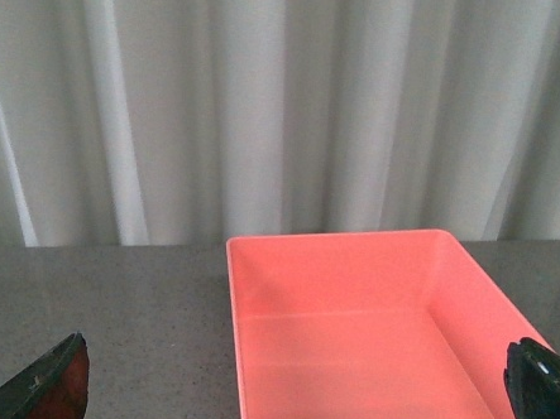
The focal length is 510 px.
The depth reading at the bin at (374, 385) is 49 cm.
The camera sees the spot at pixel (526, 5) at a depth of 60 cm.
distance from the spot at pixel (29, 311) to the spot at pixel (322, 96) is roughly 45 cm
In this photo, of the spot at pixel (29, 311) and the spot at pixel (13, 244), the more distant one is the spot at pixel (13, 244).
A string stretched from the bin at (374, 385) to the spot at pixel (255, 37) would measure 41 cm.
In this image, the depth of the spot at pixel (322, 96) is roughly 67 cm.
